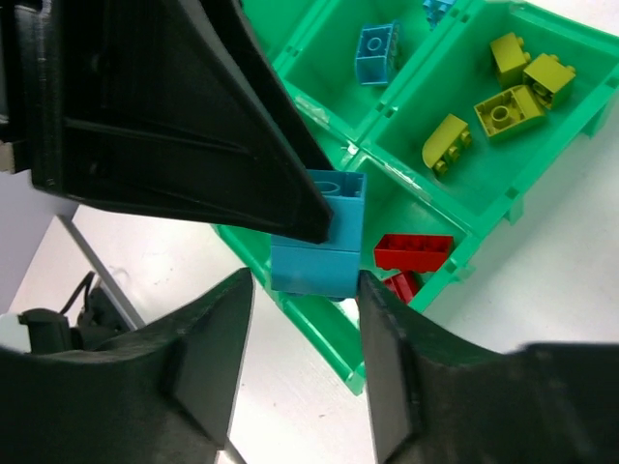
Taking depth into account, the surface at (185, 112) and the surface at (399, 174) are 0.204 m apart.
The camera sees the surface at (399, 174) at a depth of 0.285 m.
Of the surface at (185, 112) and the surface at (356, 289), the lower depth value goes to the surface at (185, 112).
From the viewpoint of this photo, the surface at (155, 97) is 0.106 m away.
The surface at (170, 80) has a depth from the camera of 0.104 m.
The camera sees the surface at (465, 107) at a depth of 0.343 m.
Relative to the camera, the surface at (518, 300) sits at a depth of 0.309 m.
